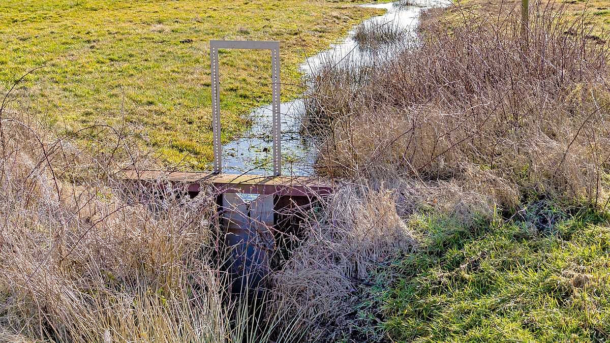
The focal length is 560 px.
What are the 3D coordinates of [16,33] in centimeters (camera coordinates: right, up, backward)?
(-637, 305, -1237)

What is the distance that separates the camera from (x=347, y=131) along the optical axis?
15.1 ft

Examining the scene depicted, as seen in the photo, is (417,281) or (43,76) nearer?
(417,281)

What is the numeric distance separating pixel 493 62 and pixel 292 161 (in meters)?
2.11

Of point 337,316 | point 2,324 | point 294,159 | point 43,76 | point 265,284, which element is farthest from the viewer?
point 43,76

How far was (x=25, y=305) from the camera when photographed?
2.78 meters

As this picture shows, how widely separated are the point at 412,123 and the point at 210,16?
1319 cm

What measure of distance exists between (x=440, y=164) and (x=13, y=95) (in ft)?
19.3

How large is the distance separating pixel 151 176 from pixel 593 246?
2.92m

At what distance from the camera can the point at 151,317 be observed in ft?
8.72

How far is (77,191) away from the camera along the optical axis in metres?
3.81

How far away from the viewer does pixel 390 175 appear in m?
4.12

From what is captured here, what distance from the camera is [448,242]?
3.40 m

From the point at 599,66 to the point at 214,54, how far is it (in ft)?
11.1

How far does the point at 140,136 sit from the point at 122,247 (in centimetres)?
333

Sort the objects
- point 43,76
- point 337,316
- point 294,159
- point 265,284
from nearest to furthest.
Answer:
point 337,316, point 265,284, point 294,159, point 43,76

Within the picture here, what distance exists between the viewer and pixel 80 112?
7.06 m

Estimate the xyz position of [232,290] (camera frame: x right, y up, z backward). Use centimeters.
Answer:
(-50, -83, -390)

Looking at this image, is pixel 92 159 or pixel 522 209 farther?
pixel 92 159

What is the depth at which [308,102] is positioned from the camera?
681cm

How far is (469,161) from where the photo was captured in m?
4.11

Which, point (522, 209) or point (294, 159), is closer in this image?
point (522, 209)

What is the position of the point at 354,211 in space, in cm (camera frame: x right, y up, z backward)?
(32, -26, -364)
